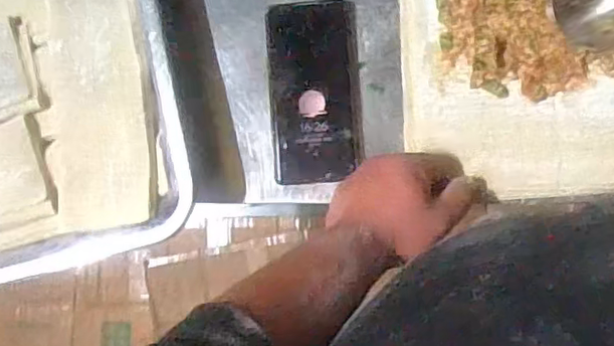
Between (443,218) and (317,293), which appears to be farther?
(443,218)

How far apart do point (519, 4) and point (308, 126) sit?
21.3 centimetres

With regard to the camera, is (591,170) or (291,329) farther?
(591,170)

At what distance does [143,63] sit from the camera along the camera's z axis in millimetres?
560

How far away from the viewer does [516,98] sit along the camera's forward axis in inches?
20.83

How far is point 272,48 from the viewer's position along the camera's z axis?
0.567 meters

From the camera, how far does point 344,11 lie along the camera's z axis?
0.563 metres

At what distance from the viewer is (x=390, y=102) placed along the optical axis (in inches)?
21.94

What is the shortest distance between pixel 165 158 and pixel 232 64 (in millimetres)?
106

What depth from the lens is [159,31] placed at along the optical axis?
1.776 feet

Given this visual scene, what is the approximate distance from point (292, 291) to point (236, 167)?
0.192 meters

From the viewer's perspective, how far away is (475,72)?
1.741 feet

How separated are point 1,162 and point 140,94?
15.7 cm

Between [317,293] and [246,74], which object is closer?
[317,293]

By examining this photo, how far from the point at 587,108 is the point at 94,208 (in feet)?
1.427

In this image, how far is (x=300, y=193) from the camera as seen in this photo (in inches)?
22.11

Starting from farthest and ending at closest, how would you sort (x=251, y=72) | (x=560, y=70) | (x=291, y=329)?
(x=251, y=72)
(x=560, y=70)
(x=291, y=329)

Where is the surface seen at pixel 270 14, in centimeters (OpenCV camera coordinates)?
(-3.2, -14.4, 56.4)

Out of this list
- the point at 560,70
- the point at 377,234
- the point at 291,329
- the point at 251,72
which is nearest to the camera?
the point at 291,329

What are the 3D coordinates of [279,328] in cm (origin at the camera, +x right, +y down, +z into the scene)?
(-1.5, 9.2, 38.1)

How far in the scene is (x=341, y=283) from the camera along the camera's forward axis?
0.420m

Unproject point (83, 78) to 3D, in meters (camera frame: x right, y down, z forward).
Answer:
(-0.199, -0.085, 0.573)

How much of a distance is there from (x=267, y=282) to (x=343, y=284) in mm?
50
